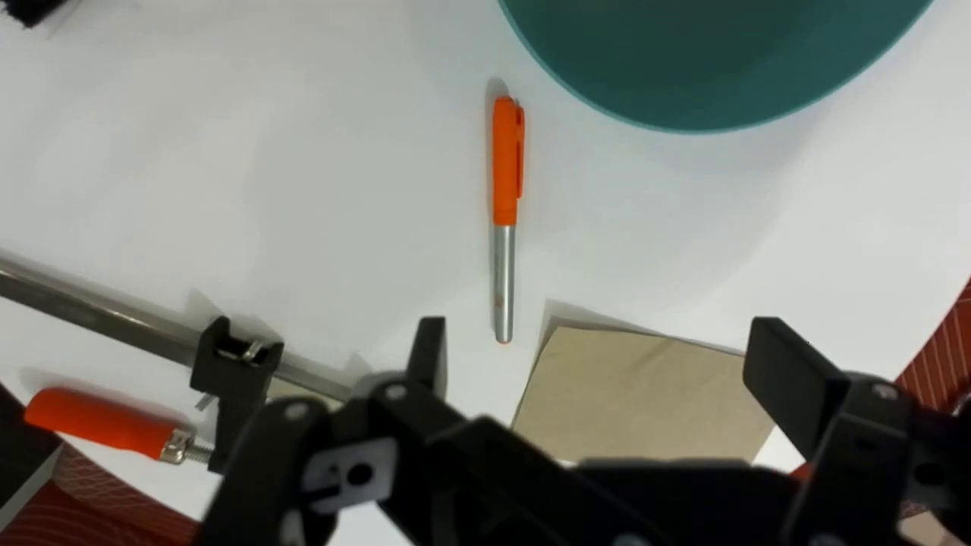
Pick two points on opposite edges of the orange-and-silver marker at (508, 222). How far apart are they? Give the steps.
Physical size ≈ 13.9 cm
Edges: (508, 97), (508, 342)
Size in the image = 342 − 97 = 245 px
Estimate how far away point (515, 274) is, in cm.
31.9
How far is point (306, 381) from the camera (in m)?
0.343
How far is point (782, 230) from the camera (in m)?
0.308
